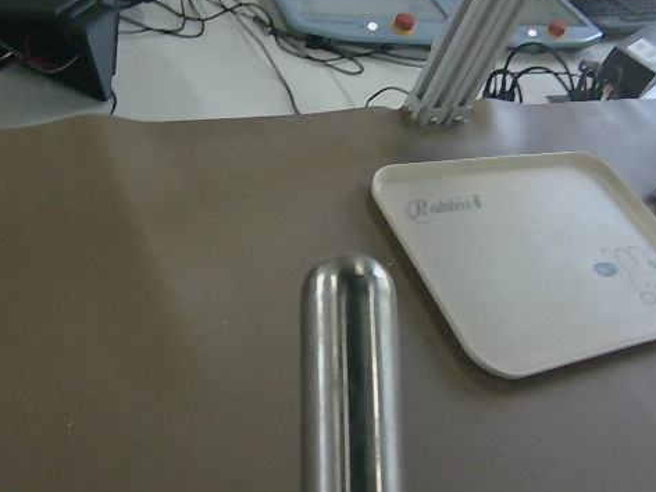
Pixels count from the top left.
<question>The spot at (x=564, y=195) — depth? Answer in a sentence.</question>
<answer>The camera depth at the spot at (x=564, y=195) is 696mm.</answer>
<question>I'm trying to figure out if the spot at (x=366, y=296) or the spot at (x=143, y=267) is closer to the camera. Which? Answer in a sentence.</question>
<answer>Of the spot at (x=366, y=296) and the spot at (x=143, y=267), the one in front from the camera's view is the spot at (x=366, y=296).</answer>
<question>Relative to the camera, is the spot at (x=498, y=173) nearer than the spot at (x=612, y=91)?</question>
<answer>Yes</answer>
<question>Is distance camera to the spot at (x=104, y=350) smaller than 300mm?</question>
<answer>No</answer>
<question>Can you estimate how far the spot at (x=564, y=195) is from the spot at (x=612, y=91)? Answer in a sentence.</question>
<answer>Measured point to point, the spot at (x=612, y=91) and the spot at (x=564, y=195) are 445mm apart.</answer>
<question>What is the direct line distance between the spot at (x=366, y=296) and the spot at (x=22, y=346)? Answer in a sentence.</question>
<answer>In the real scene, the spot at (x=366, y=296) and the spot at (x=22, y=346) are separated by 332mm, point to point.</answer>
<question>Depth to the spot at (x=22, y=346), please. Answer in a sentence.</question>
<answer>The spot at (x=22, y=346) lies at roughly 401mm from the camera.</answer>
